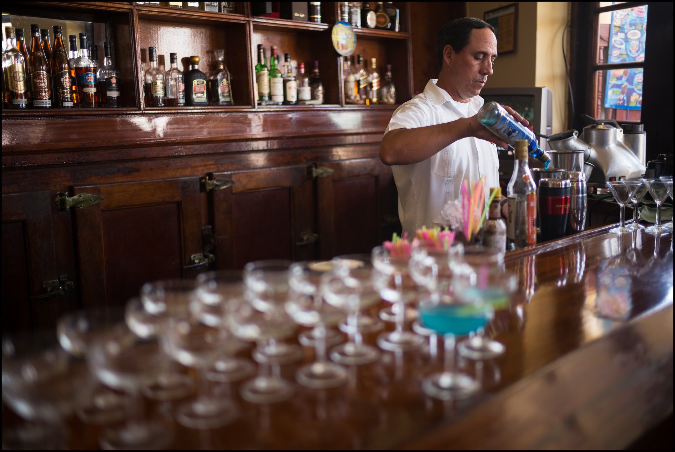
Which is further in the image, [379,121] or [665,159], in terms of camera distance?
[379,121]

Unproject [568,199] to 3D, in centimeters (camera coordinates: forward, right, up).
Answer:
(195, 78, 9)

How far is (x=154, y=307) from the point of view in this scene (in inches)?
40.2

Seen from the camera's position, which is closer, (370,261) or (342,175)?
(370,261)

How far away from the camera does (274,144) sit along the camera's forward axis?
9.96 feet

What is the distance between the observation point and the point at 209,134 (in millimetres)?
2785

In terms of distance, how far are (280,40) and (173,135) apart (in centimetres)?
102

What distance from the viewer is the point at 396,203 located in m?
3.68

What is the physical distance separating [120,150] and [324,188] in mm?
1141

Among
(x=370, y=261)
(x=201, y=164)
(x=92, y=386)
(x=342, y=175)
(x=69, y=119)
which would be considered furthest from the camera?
(x=342, y=175)

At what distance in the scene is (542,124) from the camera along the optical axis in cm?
323

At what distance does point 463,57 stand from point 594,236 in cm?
86

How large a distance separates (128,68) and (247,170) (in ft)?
2.38

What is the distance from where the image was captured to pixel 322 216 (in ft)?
10.8

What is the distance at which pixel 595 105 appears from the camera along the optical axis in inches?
142

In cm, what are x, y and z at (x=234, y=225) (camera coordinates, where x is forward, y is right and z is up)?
(294, -52, 0)

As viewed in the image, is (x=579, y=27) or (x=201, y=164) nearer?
(x=201, y=164)

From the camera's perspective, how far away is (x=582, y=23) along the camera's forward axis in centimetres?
358

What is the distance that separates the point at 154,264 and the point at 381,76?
2.00 m

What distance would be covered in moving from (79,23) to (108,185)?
2.56 feet

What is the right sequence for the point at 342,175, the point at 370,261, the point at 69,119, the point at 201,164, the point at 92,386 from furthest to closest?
the point at 342,175
the point at 201,164
the point at 69,119
the point at 370,261
the point at 92,386

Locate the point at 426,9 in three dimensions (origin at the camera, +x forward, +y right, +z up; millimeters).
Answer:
(3924, 604, 1463)

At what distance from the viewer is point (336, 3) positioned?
3285 mm
